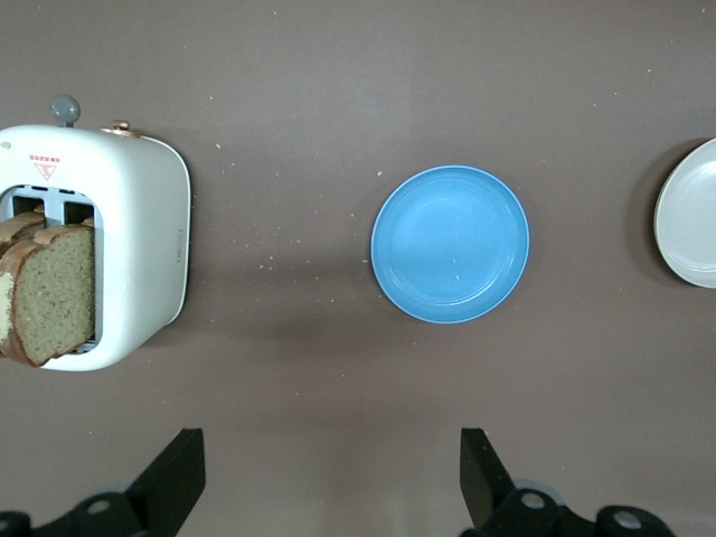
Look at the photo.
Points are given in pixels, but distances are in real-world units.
- Distance from the spot at pixel x=670, y=161 to the spot at pixel x=454, y=156?
- Approximately 11.1 inches.
- Distance from the spot at pixel x=610, y=153 to the spot at pixel x=179, y=302?
- Approximately 22.5 inches.
- Distance from the spot at pixel x=365, y=413 to the spot at pixel x=572, y=461?
- Approximately 12.8 inches.
- how far away is the spot at pixel x=670, y=161 from the camera in this shot
- It's about 21.7 inches away.
- The spot at pixel x=610, y=153 is how far from the camera?
- It's roughly 21.5 inches from the lens.
